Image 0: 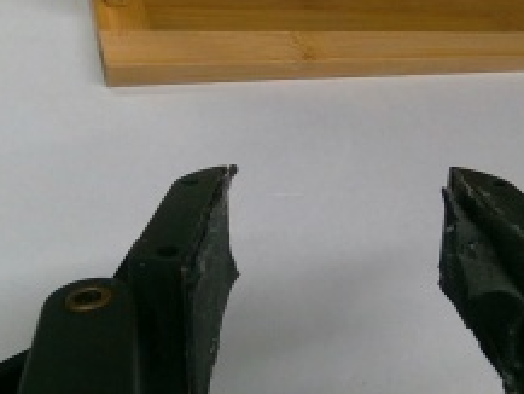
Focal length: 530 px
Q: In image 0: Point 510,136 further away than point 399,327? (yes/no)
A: Yes
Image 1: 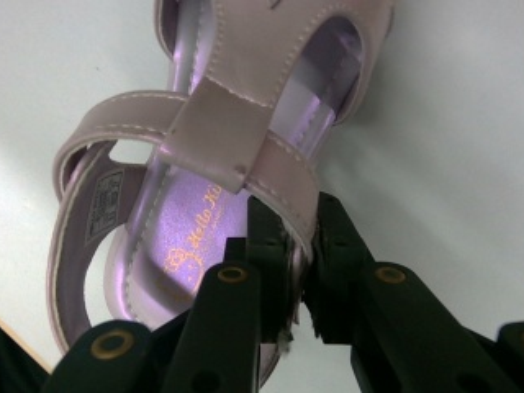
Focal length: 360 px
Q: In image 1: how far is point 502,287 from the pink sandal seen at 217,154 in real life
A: 13.1 cm
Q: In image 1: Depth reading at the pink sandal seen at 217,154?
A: 7.0 cm
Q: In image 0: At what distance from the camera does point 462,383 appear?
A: 15.3 cm
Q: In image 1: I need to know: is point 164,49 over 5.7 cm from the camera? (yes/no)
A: Yes
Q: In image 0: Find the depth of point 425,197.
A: 19.4 cm
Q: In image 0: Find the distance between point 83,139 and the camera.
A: 17.7 cm
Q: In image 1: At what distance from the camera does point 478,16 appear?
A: 13.1 cm
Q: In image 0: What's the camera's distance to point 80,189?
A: 16.5 cm
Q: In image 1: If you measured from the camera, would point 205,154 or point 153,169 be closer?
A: Point 205,154
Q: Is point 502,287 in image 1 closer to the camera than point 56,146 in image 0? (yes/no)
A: Yes
